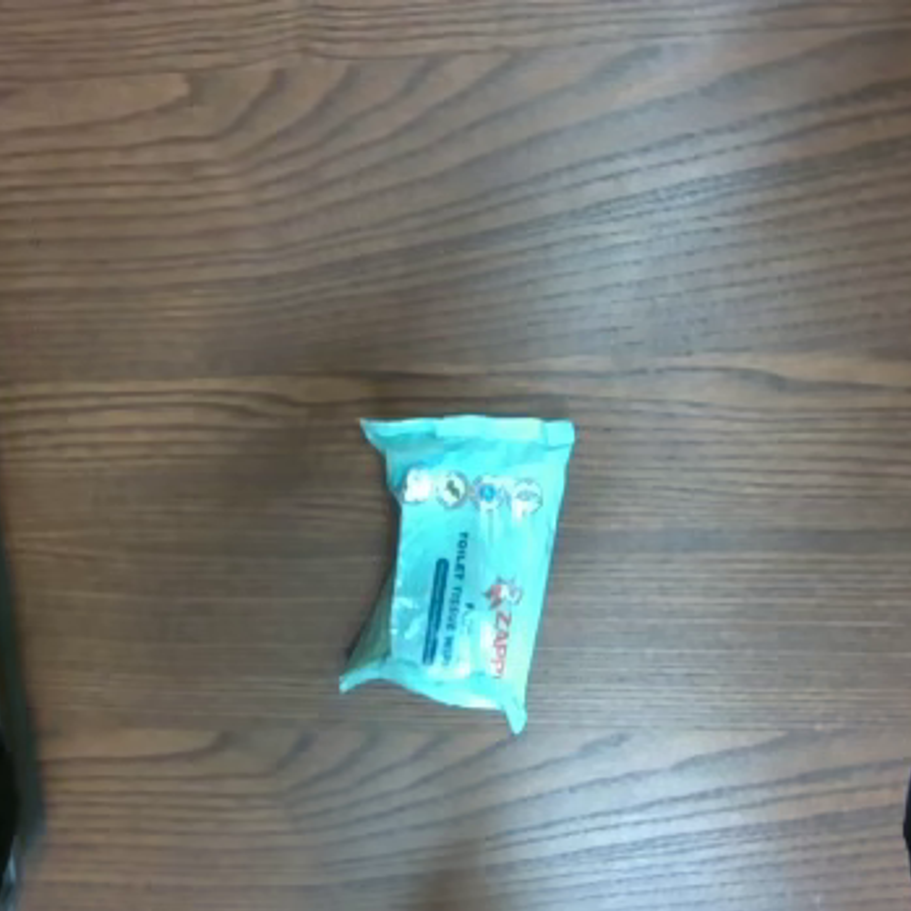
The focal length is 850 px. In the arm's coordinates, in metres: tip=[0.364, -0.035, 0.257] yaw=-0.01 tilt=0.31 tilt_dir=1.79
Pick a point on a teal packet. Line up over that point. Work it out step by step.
Teal packet: pixel (476, 468)
Where the gripper would land: (492, 458)
Gap right in the image ≈ -0.006 m
Gap up in the image ≈ -0.004 m
Image right, in the arm's axes = (cos(yaw), sin(yaw)) = (cos(-0.01), sin(-0.01)) = (1.000, -0.010)
Image up, in the arm's axes = (-sin(yaw), cos(yaw)) = (0.010, 1.000)
Move = gap right × image right + gap up × image up = -0.006 × (1.000, -0.010) + (-0.004) × (0.010, 1.000) = (-0.006, -0.004) m
New position = tip + move = (0.364, -0.035) + (-0.006, -0.004) = (0.358, -0.039) m
Length of the move = √((-0.006)² + (-0.004)²) = 0.007 m
Lined up already (within 0.02 m)? 0.007 < 0.02, so yes
